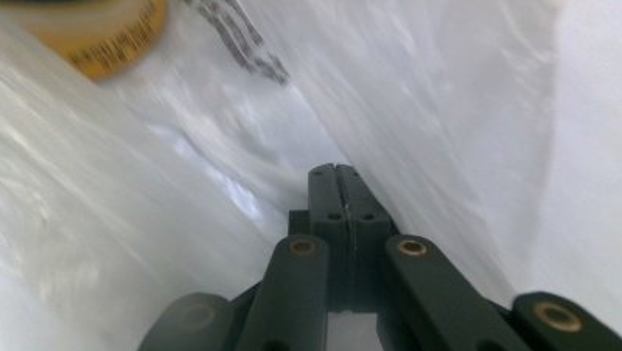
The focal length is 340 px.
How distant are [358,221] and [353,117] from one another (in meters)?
0.070

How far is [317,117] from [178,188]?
5.9 cm

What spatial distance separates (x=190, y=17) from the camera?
0.392 feet

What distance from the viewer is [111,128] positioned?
113mm

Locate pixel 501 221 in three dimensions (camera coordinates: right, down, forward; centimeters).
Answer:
(7.4, 1.8, 13.2)

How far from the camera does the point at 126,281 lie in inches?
3.94

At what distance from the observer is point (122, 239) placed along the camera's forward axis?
0.338 ft

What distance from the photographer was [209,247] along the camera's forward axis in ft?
0.367

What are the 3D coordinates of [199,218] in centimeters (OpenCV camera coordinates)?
(-3.8, 1.4, 11.4)

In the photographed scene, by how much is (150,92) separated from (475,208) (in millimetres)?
131

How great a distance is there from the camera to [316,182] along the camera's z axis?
9.8 cm

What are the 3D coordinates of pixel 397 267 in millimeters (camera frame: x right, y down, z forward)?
(17, 18, 65)

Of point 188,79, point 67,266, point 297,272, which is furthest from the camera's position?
point 188,79

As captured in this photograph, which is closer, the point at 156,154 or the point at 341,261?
the point at 341,261

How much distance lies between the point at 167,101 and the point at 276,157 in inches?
1.74

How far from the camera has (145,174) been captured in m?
0.113

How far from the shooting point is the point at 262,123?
129mm

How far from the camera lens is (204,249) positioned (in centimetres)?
11.1

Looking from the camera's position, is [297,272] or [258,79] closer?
[297,272]

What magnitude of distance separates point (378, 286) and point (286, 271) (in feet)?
0.086

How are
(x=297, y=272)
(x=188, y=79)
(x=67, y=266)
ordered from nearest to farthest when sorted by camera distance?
(x=297, y=272), (x=67, y=266), (x=188, y=79)

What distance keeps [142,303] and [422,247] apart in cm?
8.2
